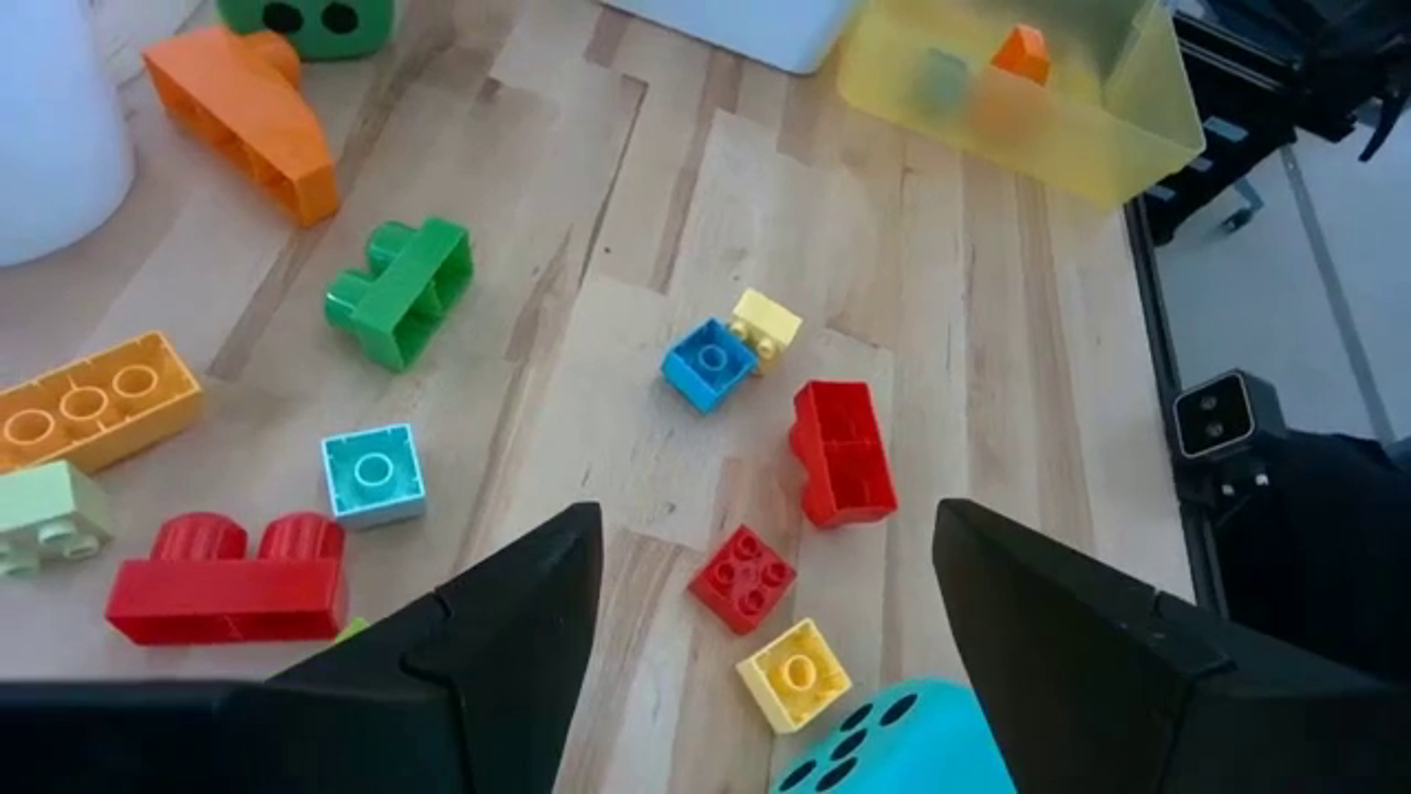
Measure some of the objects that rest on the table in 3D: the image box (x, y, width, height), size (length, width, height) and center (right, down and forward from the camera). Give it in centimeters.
1. blue toy block: [322, 423, 104, 106]; [3.3, 3.2, 2.5]; [-12.8, 3.3, 27.8] cm
2. yellow toy block: [736, 618, 115, 116]; [3.4, 3.2, 2.2]; [3.4, 11.5, 29.0] cm
3. green toy block: [324, 216, 150, 155]; [6.5, 4.2, 3.3]; [-13.4, -4.5, 31.3] cm
4. red toy block: [688, 525, 108, 110]; [3.4, 3.2, 2.0]; [1.5, 7.9, 30.4] cm
5. red toy block: [789, 382, 108, 147]; [6.6, 3.9, 3.9]; [5.7, 3.1, 33.2] cm
6. blue toy block: [661, 318, 97, 94]; [3.6, 3.3, 2.4]; [0.0, -1.3, 34.6] cm

